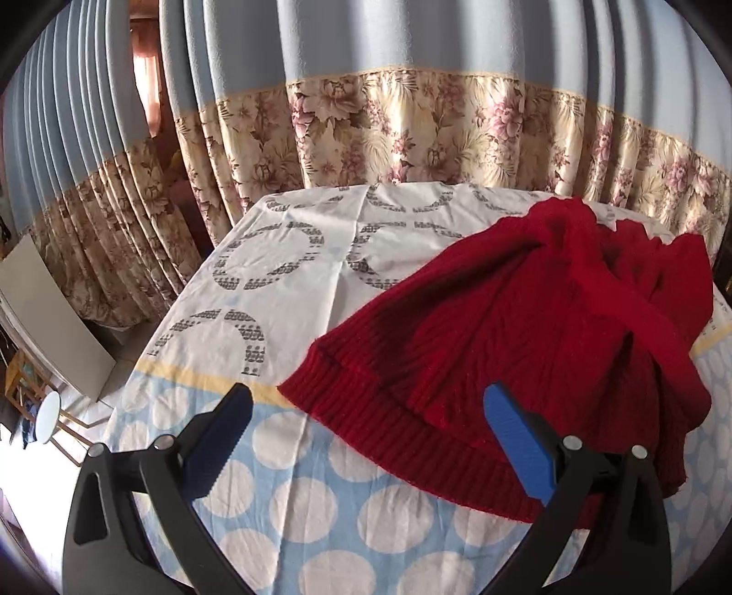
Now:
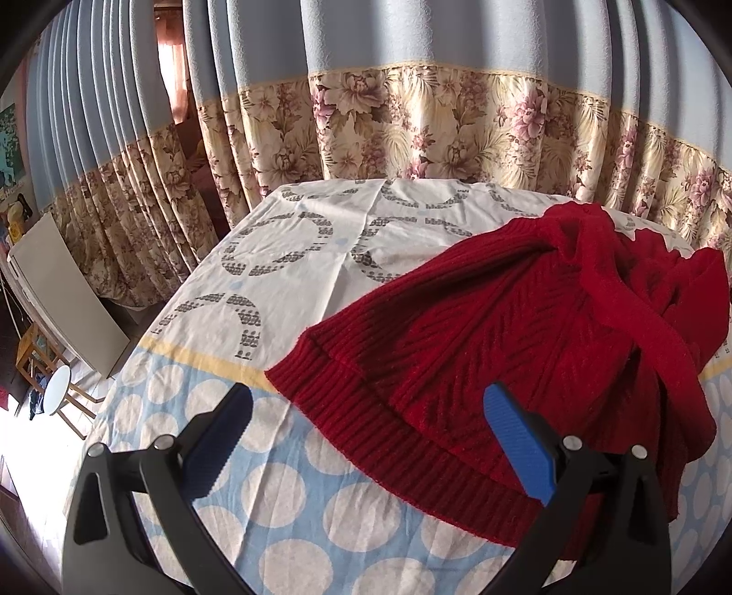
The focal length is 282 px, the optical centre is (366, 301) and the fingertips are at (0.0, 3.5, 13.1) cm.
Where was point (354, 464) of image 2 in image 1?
[383, 468]
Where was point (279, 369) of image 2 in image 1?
[292, 382]
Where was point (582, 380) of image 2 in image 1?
[582, 366]
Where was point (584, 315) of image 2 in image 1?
[577, 305]
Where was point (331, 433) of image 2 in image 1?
[356, 441]
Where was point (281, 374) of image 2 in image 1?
[295, 388]
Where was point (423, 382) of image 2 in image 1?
[437, 382]
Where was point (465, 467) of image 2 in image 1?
[487, 459]
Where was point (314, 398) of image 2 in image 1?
[333, 409]
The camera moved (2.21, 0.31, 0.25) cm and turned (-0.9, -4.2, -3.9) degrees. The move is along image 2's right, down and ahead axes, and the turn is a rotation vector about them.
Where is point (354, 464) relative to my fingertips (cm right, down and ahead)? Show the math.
Same point in image 1: (383, 468)
Lens distortion: too large to triangulate
Depth ≈ 14.6 cm
Right of the camera ≈ -0.7 cm
Down from the camera ≈ 9.6 cm
Offset = (right, down, depth) - fingertips = (-0.7, 9.6, 14.6) - (0.0, 3.5, 13.1) = (-0.7, 6.1, 1.5) cm
Would the fingertips close on that exact spot? no
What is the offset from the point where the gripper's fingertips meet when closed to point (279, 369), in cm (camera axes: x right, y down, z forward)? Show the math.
Same point in image 1: (292, 382)
Lens distortion: small
Corrected for the turn = (292, 382) rotated by (0.9, 4.2, 3.9) degrees = (309, 371)
Parallax in x = 309 - 279 = 30 px
Pixels from centre = 309 - 366 = -57 px
Depth = (focal length * move right - pixels from centre * move ahead) / parallax = (282 * 2.21 - (-57) * 0.25) / 30 = (623.22 - (-14.25)) / 30 = 637.47 / 30 = 21.2 cm
Right of the camera ≈ -6.9 cm
Down from the camera ≈ 5.4 cm
Offset = (right, down, depth) - fingertips = (-6.9, 5.4, 21.2) - (0.0, 3.5, 13.1) = (-6.9, 1.9, 8.1) cm
Would the fingertips close on that exact spot? no
